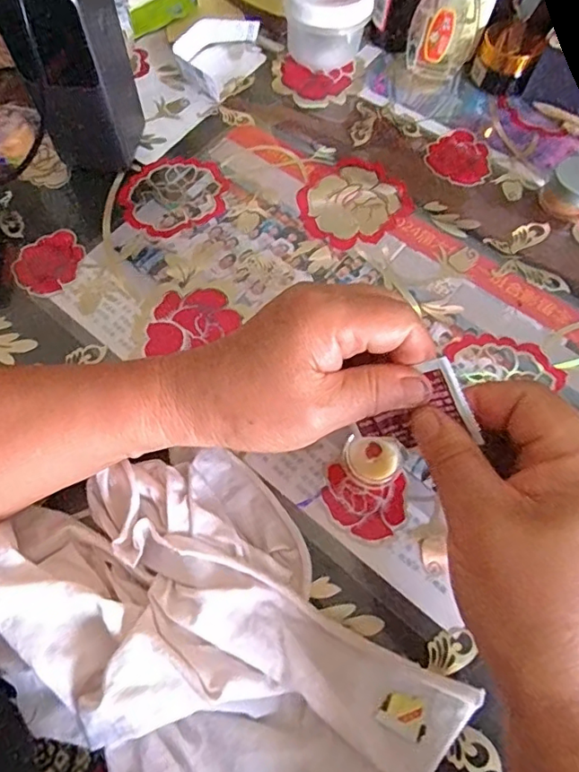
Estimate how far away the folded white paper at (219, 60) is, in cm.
42.4
